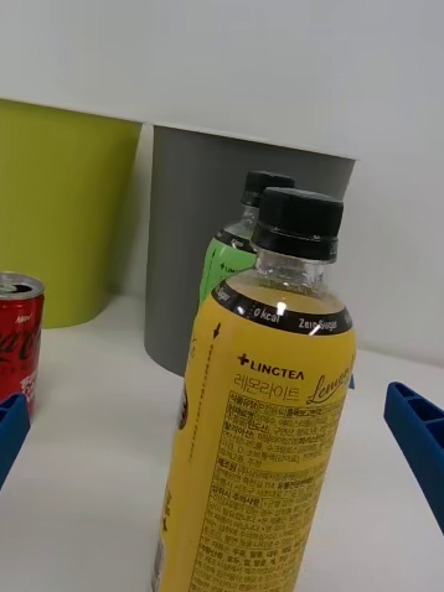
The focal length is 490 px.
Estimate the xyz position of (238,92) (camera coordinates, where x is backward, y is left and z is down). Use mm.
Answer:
(-544, -19, -235)

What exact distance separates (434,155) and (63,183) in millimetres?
400

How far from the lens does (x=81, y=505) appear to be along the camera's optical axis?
0.296 metres

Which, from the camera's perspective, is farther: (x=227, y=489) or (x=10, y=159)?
(x=10, y=159)

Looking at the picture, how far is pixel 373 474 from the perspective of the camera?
1.250 feet

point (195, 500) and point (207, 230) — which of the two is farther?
point (207, 230)

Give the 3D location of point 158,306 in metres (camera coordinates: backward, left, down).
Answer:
(-0.471, 0.062, 0.010)

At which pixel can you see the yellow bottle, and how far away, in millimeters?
[261,446], 172 millimeters

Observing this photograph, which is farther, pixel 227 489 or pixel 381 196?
pixel 381 196

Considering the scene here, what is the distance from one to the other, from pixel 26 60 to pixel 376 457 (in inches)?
22.84

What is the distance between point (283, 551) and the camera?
191mm

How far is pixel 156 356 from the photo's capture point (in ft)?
1.594

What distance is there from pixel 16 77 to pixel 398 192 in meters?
0.484

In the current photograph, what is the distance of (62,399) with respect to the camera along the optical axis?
1.303ft

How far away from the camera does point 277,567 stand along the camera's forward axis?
193 mm

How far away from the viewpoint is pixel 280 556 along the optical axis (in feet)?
0.631

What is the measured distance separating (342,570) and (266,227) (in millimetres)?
224

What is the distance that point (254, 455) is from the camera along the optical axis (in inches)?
6.84
